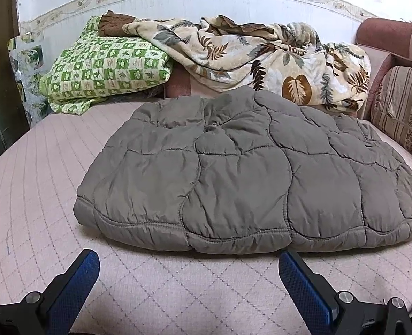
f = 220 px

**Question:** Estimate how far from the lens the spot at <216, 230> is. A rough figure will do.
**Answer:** 184 mm.

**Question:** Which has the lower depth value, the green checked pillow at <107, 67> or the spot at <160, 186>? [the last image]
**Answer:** The spot at <160, 186>.

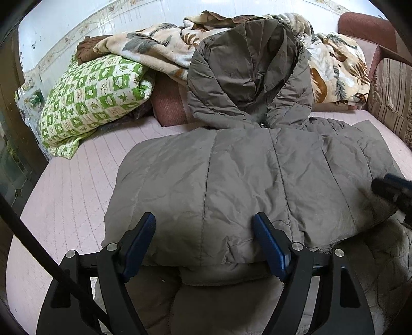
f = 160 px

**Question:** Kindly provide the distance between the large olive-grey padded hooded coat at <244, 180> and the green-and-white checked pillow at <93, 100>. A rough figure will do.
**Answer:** 405 mm.

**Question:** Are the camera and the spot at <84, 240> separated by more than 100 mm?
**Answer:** Yes.

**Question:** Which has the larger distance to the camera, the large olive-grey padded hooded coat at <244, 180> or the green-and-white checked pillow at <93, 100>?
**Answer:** The green-and-white checked pillow.

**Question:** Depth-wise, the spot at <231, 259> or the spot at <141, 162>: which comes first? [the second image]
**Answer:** The spot at <231, 259>.

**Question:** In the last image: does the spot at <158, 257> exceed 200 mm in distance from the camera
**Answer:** No.

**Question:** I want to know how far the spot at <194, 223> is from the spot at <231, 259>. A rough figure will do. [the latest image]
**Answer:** 39 mm.

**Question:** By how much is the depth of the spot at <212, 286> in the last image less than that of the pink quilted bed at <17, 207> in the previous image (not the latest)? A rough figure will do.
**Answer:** 163 mm.

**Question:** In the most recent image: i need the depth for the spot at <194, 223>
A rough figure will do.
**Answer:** 117 mm.

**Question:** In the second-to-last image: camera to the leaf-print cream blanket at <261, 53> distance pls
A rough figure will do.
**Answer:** 686 mm.

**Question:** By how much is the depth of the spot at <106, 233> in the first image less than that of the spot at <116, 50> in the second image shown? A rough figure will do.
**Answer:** 76 mm.

